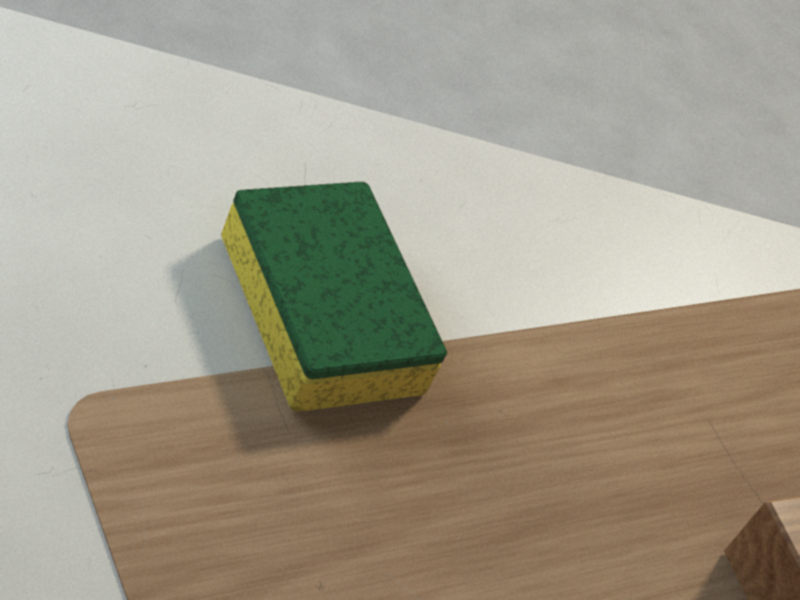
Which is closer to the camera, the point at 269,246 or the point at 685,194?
the point at 269,246

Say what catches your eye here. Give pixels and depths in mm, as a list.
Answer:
- sponge (331, 295): 639 mm

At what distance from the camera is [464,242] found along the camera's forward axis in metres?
0.72

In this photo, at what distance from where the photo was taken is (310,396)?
0.63m

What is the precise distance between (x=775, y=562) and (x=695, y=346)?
0.401 ft

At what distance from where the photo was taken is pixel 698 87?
201.8 cm

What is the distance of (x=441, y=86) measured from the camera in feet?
6.15

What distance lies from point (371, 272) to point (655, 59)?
4.700ft

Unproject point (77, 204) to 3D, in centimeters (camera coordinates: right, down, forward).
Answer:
(-12.3, -3.6, 66.7)

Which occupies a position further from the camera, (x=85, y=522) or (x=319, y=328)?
(x=319, y=328)

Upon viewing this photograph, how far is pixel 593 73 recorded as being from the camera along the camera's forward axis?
6.471ft

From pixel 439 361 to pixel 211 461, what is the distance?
0.09 meters

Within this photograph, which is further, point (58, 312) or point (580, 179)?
point (580, 179)

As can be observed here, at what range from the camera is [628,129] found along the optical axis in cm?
192.7

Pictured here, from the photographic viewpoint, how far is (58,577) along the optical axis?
1.843 feet

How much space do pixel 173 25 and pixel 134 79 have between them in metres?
1.10

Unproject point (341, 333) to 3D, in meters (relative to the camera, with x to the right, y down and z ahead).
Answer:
(-0.021, 0.012, 0.629)

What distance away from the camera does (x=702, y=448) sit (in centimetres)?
68.6
